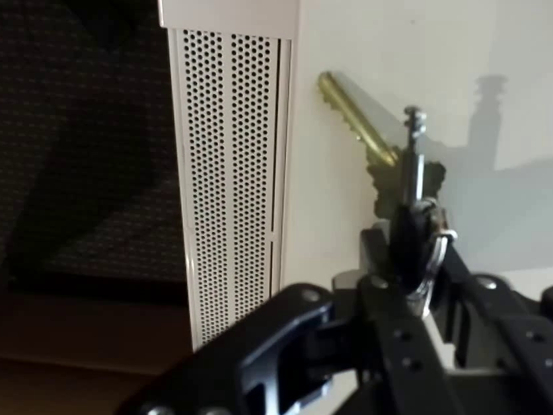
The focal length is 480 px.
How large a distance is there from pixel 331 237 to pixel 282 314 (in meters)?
0.066

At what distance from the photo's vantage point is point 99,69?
0.967 m

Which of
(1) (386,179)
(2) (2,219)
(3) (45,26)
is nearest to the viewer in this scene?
(1) (386,179)

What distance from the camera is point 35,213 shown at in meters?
1.168

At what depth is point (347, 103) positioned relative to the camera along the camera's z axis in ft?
0.474

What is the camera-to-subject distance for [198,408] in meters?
0.086

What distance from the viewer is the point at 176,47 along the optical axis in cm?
31.4

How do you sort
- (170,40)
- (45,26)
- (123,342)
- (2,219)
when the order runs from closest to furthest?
(170,40) < (45,26) < (123,342) < (2,219)

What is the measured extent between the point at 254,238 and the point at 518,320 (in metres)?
0.285

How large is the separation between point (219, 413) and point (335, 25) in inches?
4.13

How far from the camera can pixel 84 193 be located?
1.124 m

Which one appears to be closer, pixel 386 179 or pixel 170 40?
pixel 386 179

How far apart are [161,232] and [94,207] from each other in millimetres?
157

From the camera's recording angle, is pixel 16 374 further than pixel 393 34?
Yes

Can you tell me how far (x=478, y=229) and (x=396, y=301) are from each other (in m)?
0.063

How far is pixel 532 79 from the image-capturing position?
134mm

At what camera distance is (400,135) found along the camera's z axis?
0.149m

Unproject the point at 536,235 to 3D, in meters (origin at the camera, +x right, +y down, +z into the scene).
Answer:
(0.089, 0.010, 0.159)

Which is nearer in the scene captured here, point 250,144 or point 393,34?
point 393,34

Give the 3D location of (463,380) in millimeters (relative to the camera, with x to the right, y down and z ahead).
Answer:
(36, 34, 91)

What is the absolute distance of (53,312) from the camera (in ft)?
3.748

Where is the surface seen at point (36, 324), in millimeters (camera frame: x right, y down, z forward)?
(-520, 254, 1109)

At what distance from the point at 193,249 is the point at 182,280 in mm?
847
